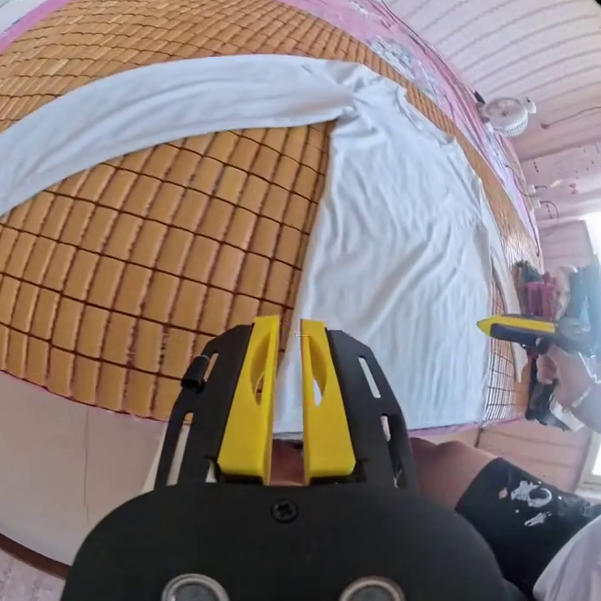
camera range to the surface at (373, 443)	6.2 cm
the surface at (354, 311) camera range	25.4 cm
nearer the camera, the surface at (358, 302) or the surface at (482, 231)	the surface at (358, 302)
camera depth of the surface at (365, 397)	7.7 cm
